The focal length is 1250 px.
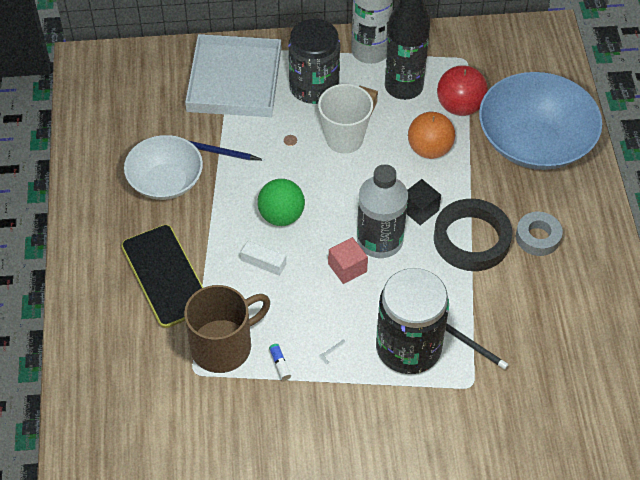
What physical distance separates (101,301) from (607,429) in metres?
0.688

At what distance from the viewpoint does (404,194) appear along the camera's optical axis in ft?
5.449

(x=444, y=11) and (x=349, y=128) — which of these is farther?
(x=444, y=11)

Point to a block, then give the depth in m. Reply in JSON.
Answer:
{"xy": [422, 202], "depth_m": 1.744}

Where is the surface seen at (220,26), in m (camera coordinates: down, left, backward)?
(-0.372, 0.174, -2.182)

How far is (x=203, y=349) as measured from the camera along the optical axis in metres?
1.590

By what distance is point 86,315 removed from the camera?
66.29 inches

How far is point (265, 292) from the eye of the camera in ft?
5.594

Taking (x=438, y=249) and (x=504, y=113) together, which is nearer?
(x=438, y=249)

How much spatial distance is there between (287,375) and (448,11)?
86.5 centimetres

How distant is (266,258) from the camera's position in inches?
67.27

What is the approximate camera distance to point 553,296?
1704mm

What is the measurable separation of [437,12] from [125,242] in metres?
0.777

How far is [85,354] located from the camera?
1.650 m

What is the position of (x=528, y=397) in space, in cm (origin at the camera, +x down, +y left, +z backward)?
(20.3, -26.9, -161.6)

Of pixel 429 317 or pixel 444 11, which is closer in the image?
pixel 429 317

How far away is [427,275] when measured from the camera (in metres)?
1.565

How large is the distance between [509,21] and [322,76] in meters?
0.354
